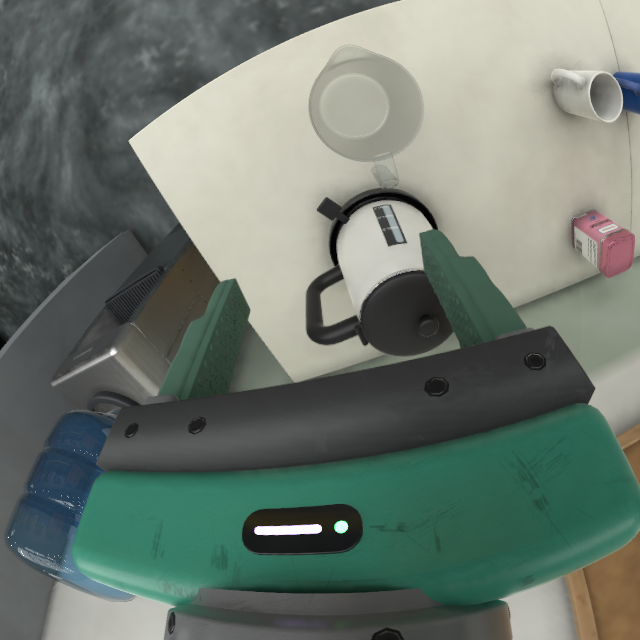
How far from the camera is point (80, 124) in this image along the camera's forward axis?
104.0cm

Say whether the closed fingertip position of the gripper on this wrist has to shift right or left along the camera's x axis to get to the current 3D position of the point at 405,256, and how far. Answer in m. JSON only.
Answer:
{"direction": "right", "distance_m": 0.088}

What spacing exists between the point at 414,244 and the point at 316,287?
0.175 metres

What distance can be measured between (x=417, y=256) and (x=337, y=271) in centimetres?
17.3

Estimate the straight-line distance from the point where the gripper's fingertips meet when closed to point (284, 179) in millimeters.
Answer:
379

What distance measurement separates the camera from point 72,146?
43.18 inches

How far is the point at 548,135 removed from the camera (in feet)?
1.308

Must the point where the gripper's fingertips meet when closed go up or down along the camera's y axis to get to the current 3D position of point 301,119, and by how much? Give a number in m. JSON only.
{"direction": "up", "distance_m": 0.266}

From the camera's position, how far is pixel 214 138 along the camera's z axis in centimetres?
42.9

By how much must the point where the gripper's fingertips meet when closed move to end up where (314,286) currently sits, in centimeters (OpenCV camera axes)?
(-1.3, -2.8, 34.2)

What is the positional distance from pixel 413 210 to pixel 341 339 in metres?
0.219

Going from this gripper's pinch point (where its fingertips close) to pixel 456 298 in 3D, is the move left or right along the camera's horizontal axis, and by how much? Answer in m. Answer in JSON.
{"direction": "right", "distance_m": 0.038}

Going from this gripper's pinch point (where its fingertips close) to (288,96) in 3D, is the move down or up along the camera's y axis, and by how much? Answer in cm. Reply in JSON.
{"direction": "up", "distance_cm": 29.4}

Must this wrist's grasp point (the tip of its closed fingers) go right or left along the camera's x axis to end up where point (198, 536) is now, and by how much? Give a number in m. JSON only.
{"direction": "left", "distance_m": 0.025}

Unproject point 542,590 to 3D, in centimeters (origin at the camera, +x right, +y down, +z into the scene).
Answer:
(27.5, 33.4, 24.6)

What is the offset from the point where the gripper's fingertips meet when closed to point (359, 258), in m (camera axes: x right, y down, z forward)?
(0.043, -0.053, 0.245)

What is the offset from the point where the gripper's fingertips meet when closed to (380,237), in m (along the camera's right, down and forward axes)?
(0.069, -0.078, 0.238)

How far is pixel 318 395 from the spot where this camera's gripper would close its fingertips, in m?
0.094

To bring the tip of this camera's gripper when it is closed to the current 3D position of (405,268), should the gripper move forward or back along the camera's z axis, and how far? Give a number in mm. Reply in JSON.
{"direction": "forward", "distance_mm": 183}

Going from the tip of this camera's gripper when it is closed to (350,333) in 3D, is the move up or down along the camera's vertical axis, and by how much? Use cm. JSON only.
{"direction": "down", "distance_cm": 3.8}
